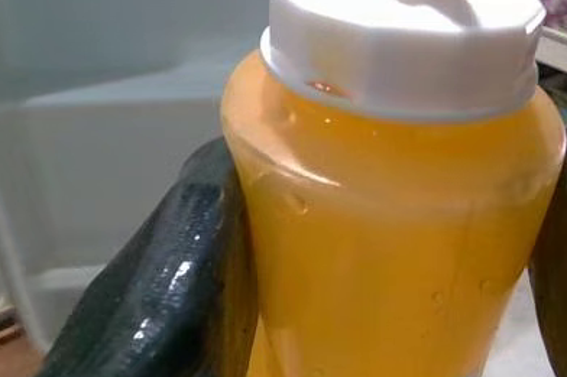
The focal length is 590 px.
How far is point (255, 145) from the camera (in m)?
0.070
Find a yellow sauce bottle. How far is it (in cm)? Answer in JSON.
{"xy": [394, 204], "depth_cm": 6.4}
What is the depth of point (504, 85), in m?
0.068
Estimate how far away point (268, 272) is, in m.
0.078
